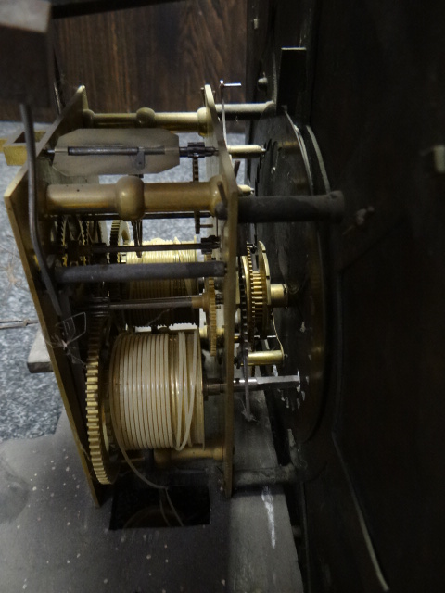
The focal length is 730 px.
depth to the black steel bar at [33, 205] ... 22.5 centimetres
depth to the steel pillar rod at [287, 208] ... 23.1 centimetres
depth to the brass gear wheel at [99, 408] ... 27.4 centimetres
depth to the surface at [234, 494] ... 31.6 centimetres
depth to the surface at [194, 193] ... 24.2 centimetres
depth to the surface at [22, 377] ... 40.8 centimetres
